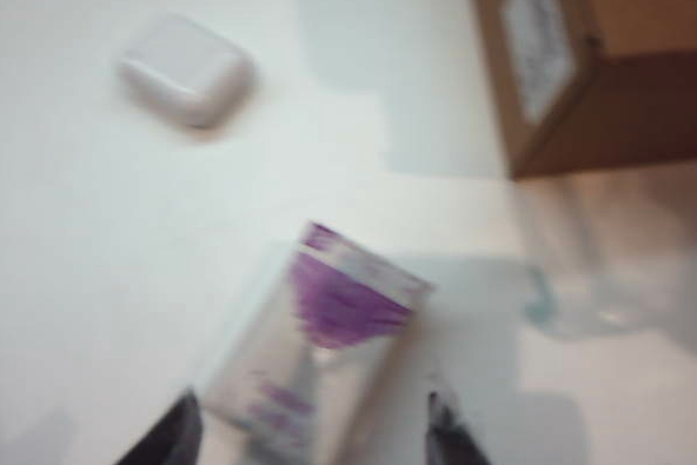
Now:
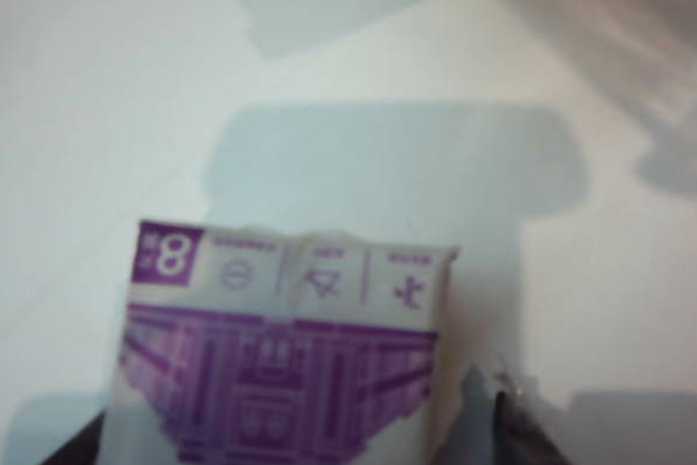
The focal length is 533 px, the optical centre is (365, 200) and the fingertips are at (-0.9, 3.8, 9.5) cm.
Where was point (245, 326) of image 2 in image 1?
[341, 277]
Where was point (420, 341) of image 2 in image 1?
[399, 309]
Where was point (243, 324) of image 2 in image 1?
[341, 276]
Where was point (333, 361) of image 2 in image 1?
[361, 302]
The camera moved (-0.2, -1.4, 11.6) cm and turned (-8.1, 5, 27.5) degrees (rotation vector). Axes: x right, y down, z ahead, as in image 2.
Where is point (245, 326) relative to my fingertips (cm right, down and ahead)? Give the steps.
In image 1: (341, 277)
Lens distortion: small
Corrected for the turn = (341, 277) rotated by (8.1, -5, -27.5) degrees = (317, 217)
Parallax in y = 217 − 326 = -109 px
Pixels from centre = 217 − 200 = 17 px
Depth = (focal length × move down − pixels from centre × move ahead) / parallax = (533 × (-1.4) − 17 × 11.6) / (-109) = (-746.2 − 197.2) / (-109) = -943.4 / (-109) = 8.7 cm
Right of the camera = (x − centre x) × depth / focal length = (245 − 365) × 8.7 / 533 = -2.0 cm
Down from the camera = (y − centre y) × depth / focal length = (326 − 200) × 8.7 / 533 = 2.1 cm
Offset = (right, down, depth) − fingertips = (-2.0, 2.1, 8.7) − (-0.9, 3.8, 9.5) = (-1.1, -1.7, -0.8) cm
Between the fingers? no
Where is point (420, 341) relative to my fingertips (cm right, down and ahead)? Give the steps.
In image 1: (399, 309)
Lens distortion: small
Corrected for the turn = (399, 309) rotated by (8.1, -5, -27.5) degrees = (382, 218)
Parallax in y = 218 − 341 = -123 px
Pixels from centre = 218 − 200 = 18 px
Depth = (focal length × move down − pixels from centre × move ahead) / parallax = (533 × (-1.4) − 18 × 11.6) / (-123) = (-746.2 − 208.8) / (-123) = -955 / (-123) = 7.8 cm
Right of the camera = (x − centre x) × depth / focal length = (420 − 365) × 7.8 / 533 = 0.8 cm
Down from the camera = (y − centre y) × depth / focal length = (341 − 200) × 7.8 / 533 = 2.1 cm
Offset = (right, down, depth) − fingertips = (0.8, 2.1, 7.8) − (-0.9, 3.8, 9.5) = (1.7, -1.7, -1.7) cm
Between the fingers? no
